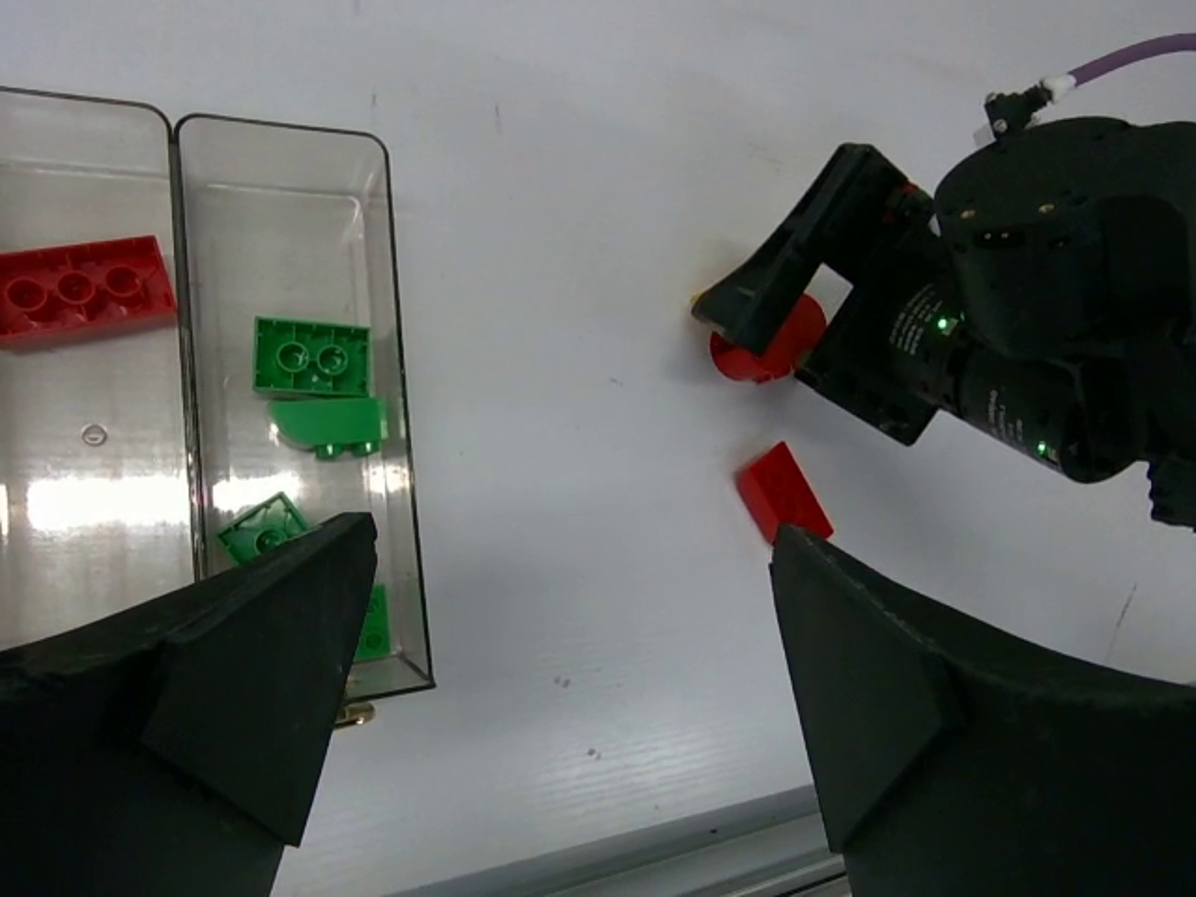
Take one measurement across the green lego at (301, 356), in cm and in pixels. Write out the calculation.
Actual span ≈ 4.7 cm
Edge pixels: (255, 354), (368, 361)
Span in the image = √((368 − 255)² + (361 − 354)²) = 113 px
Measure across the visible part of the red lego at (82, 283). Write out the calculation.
Actual span ≈ 3.5 cm
Edge pixels: (78, 246), (89, 335)
Span in the image = √((89 − 78)² + (335 − 246)²) = 90 px
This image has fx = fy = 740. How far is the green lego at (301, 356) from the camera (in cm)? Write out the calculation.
Depth = focal length × actual span ÷ span in the image = 740 × 4.7 ÷ 113 = 30.8 cm
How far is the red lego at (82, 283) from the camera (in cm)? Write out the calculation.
Depth = focal length × actual span ÷ span in the image = 740 × 3.5 ÷ 90 = 28.8 cm
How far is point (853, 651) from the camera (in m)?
0.102
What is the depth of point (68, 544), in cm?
29.1
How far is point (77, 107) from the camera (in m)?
0.258
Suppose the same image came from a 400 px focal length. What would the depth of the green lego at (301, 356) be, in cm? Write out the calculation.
Depth = focal length × actual span ÷ span in the image = 400 × 4.7 ÷ 113 = 16.6 cm
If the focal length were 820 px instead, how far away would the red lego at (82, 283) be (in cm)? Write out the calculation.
Depth = focal length × actual span ÷ span in the image = 820 × 3.5 ÷ 90 = 31.9 cm
